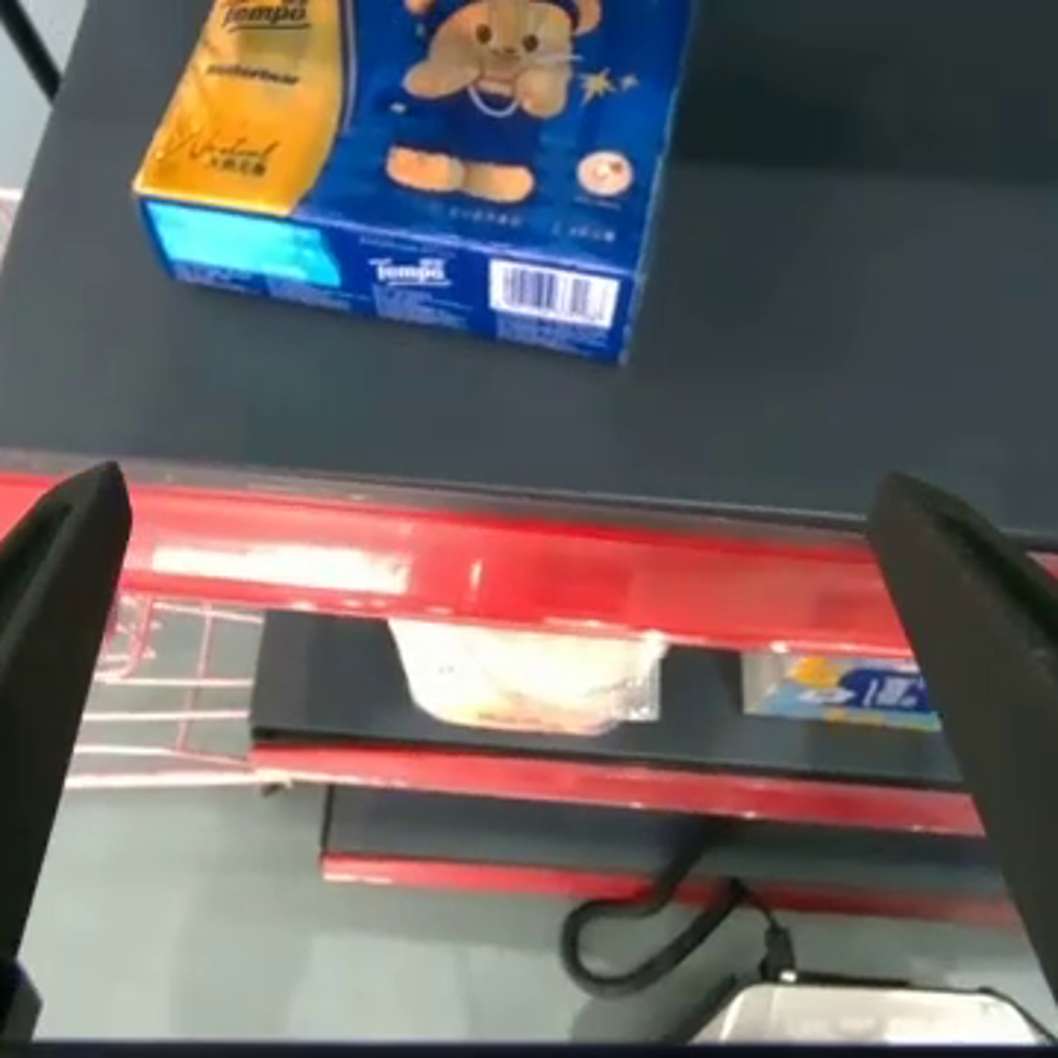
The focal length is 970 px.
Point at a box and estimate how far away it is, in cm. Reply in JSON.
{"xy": [407, 163], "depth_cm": 29.7}
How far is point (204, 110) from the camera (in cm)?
31.1
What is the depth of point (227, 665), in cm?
125.1
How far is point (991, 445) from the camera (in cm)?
31.1
